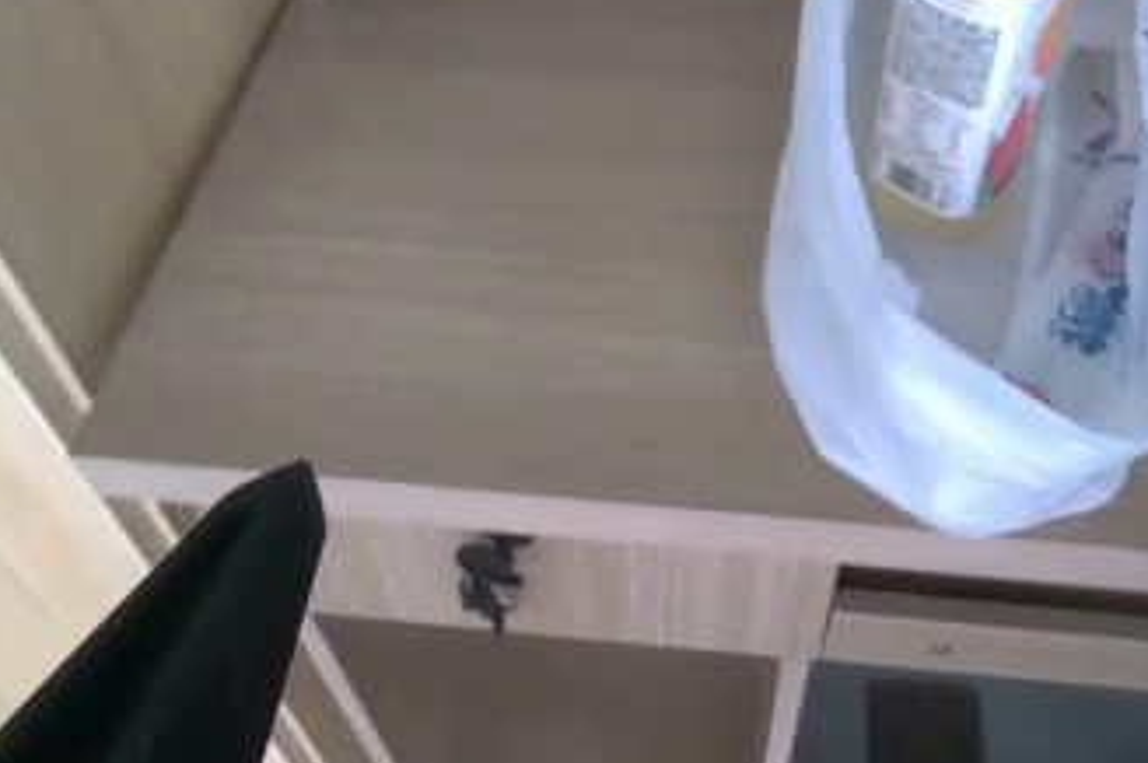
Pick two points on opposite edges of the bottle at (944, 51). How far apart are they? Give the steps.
Actual span ~ 6.5 cm
Edges: (890, 40), (1044, 73)
Span in the image = sqrt((1044 - 890)**2 + (73 - 40)**2) = 157 px
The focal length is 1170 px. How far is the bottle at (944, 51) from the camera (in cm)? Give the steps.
Depth = focal length * actual span / span in the image = 1170 * 6.5 / 157 = 48.4 cm
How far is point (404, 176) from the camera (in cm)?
57.6
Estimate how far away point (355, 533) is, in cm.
53.2
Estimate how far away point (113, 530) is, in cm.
59.1
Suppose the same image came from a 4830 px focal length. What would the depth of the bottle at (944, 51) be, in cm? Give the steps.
Depth = focal length * actual span / span in the image = 4830 * 6.5 / 157 = 200.0 cm
